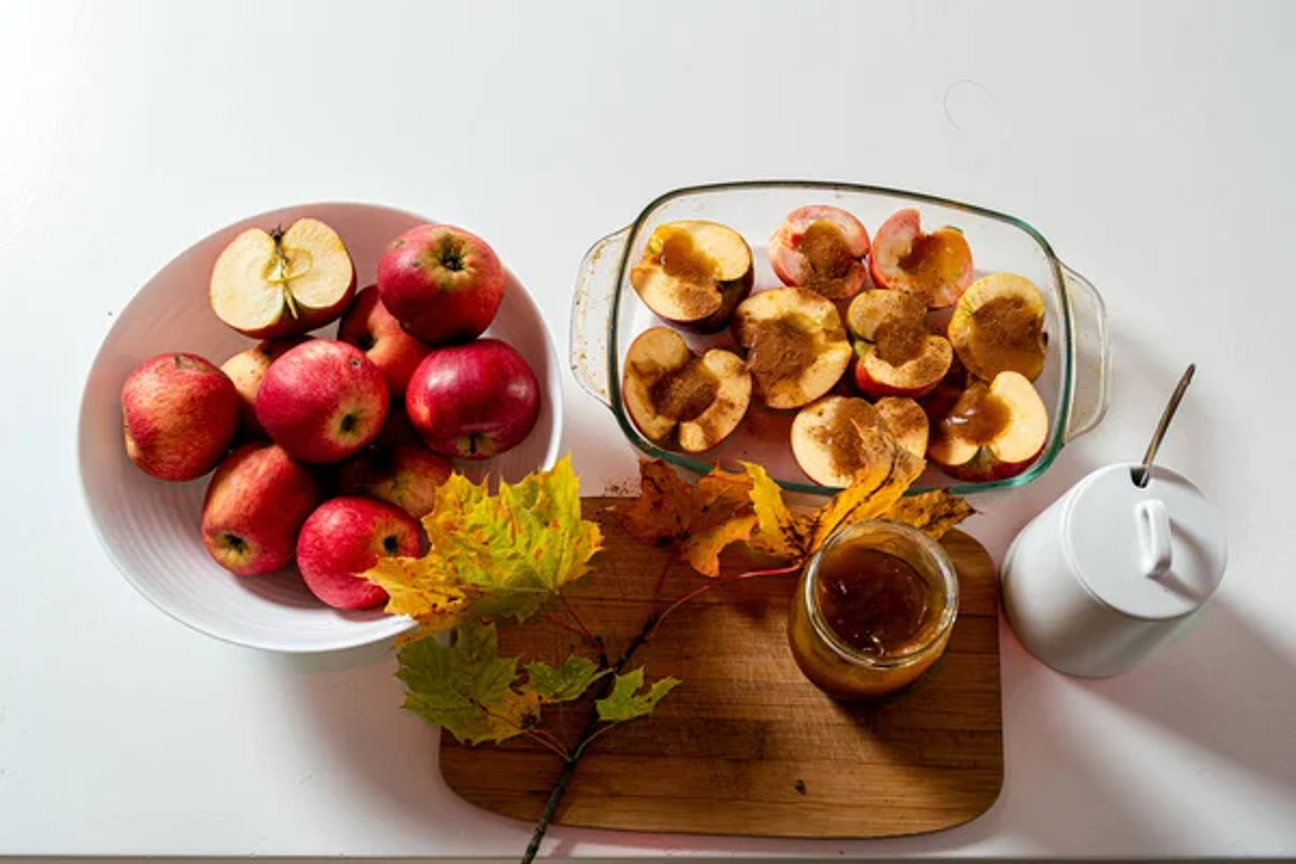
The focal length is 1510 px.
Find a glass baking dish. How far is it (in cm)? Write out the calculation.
Location: (873, 208)
Opposite edges: (575, 299), (1107, 329)
Size in pixels = sqrt((1107 - 575)^2 + (329 - 299)^2) = 533 px
Actual size: about 30.1 cm
Distance from the camera = focal length * actual size / size in pixels = 1510 * 30.1 / 533 = 85.3 cm
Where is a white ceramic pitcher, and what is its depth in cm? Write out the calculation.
Location: (1113, 569)
Opposite edges: (1018, 638), (1206, 500)
Size in pixels = sqrt((1206 - 1018)^2 + (638 - 500)^2) = 233 px
Actual size: about 11.4 cm
Distance from the camera = focal length * actual size / size in pixels = 1510 * 11.4 / 233 = 73.9 cm
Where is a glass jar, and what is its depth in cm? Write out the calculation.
Location: (873, 610)
Opposite edges: (821, 690), (923, 534)
Size in pixels = sqrt((923 - 821)^2 + (690 - 534)^2) = 186 px
Actual size: about 9.4 cm
Distance from the camera = focal length * actual size / size in pixels = 1510 * 9.4 / 186 = 76.3 cm
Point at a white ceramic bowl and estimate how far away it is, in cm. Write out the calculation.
Location: (173, 510)
Opposite edges: (122, 571), (510, 273)
Size in pixels = sqrt((510 - 122)^2 + (571 - 273)^2) = 489 px
Actual size: about 25.7 cm
Distance from the camera = focal length * actual size / size in pixels = 1510 * 25.7 / 489 = 79.4 cm
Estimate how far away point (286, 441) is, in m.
0.762
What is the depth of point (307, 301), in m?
0.786
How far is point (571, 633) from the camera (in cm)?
81.1
